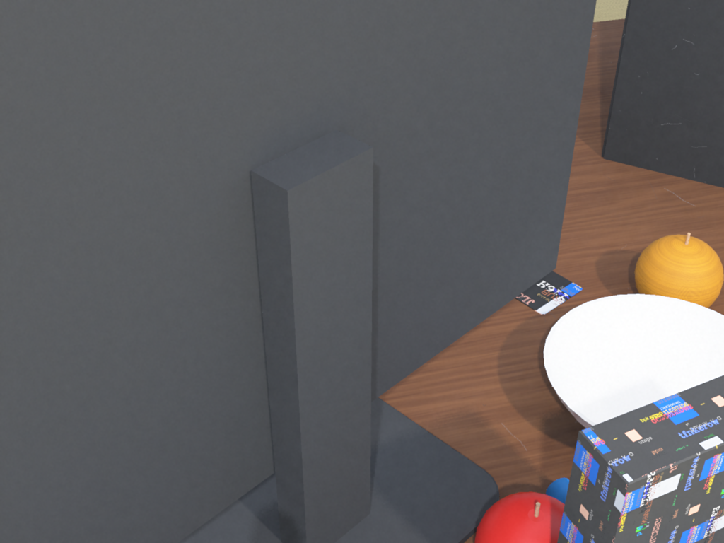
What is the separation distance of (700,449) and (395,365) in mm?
221

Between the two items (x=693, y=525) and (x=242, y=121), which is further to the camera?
(x=693, y=525)

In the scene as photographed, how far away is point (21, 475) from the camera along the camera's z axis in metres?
0.418

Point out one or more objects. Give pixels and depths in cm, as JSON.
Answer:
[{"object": "bowl", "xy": [631, 353], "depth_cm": 74.2}]

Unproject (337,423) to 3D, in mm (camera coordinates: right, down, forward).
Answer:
(-14, 86, 541)

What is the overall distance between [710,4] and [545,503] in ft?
1.741

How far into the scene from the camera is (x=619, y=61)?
941 millimetres

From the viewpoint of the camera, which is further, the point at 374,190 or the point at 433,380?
the point at 433,380

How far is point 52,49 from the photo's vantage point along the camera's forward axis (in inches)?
13.43

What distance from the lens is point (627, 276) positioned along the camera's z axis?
83.9 centimetres

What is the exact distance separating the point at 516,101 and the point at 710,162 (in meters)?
0.444

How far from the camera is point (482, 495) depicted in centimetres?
63.0

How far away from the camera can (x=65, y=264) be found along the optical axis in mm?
386

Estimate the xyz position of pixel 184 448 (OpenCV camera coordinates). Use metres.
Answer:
(-0.092, 0.091, 0.493)

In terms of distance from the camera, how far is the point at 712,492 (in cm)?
46.5

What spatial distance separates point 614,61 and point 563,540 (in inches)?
32.97

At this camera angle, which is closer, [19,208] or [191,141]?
[19,208]

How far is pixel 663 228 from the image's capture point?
899 millimetres
